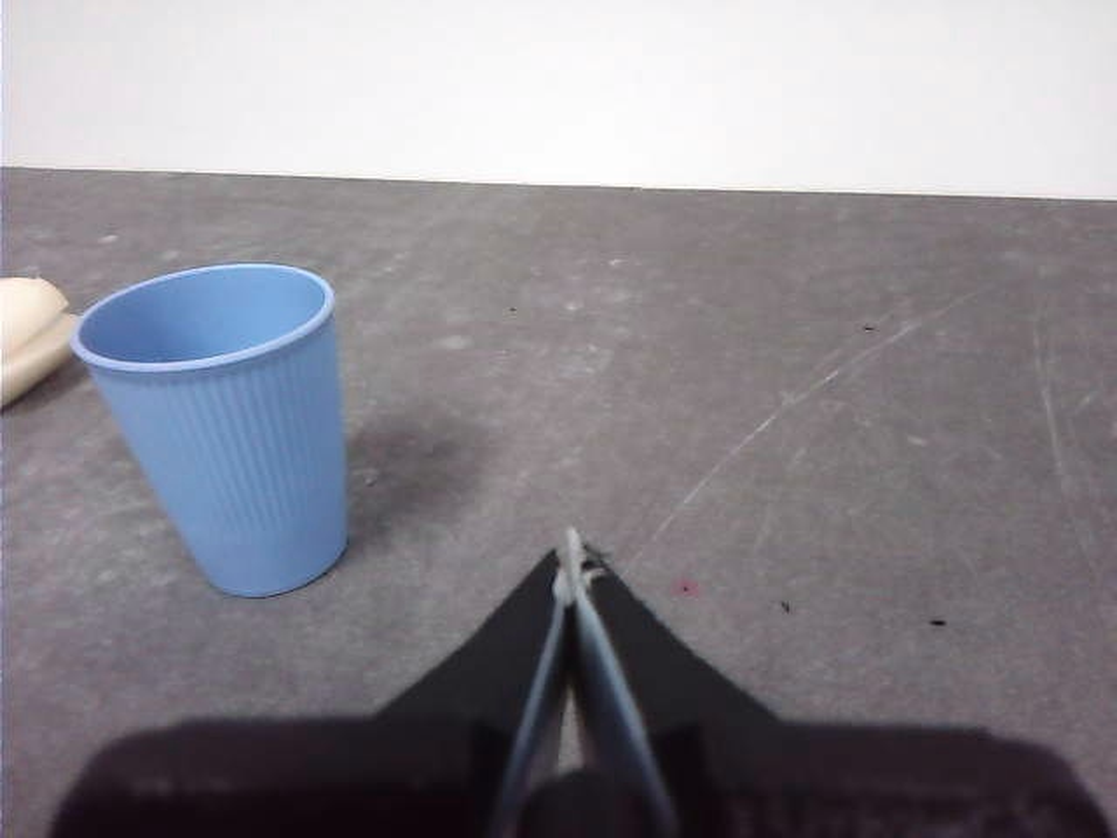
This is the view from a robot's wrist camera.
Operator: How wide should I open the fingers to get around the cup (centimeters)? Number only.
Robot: 7.3
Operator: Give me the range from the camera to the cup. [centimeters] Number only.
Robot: 25.0
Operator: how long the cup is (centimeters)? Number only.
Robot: 12.8
